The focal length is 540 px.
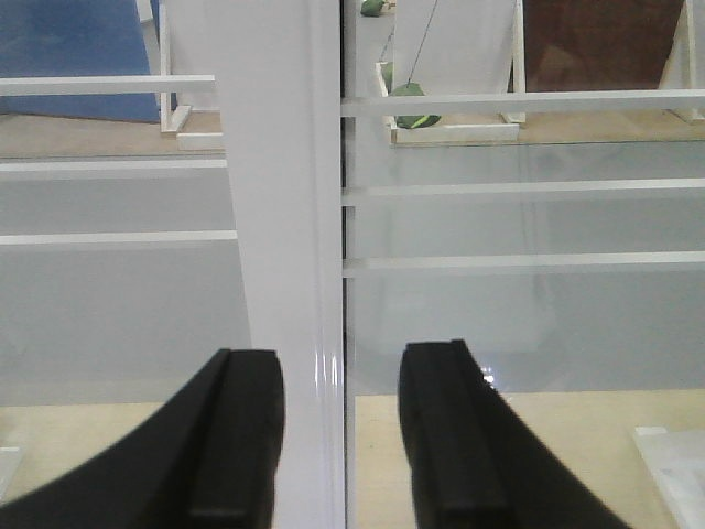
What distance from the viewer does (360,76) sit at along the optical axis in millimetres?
342

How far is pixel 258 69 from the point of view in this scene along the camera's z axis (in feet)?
1.09

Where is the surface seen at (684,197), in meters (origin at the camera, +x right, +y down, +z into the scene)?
(0.242, -0.031, 0.385)

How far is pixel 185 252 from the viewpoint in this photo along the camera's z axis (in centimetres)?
47.2

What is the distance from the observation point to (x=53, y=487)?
0.233 ft

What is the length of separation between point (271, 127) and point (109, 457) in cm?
29.2

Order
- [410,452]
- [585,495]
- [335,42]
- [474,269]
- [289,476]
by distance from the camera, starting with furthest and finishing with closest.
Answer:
1. [289,476]
2. [474,269]
3. [335,42]
4. [410,452]
5. [585,495]

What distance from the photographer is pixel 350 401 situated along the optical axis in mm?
502

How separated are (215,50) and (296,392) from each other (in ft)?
0.96

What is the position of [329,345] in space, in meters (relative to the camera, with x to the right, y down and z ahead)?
(-0.008, 0.086, 0.453)

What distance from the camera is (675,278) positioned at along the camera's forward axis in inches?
17.15

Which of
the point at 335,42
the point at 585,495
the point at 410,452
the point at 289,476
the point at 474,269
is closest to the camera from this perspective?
the point at 585,495

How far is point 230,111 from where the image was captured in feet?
1.13

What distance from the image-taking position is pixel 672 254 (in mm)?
409

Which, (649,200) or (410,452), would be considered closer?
(410,452)

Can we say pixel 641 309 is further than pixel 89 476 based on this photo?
Yes

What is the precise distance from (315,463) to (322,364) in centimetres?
12.9

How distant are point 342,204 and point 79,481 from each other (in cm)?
32.2

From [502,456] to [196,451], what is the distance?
0.146 feet

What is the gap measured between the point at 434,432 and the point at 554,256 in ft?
1.17

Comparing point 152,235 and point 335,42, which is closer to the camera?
point 335,42

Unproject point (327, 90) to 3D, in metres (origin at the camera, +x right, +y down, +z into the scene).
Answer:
(-0.007, -0.094, 0.340)

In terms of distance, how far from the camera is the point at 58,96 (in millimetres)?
375
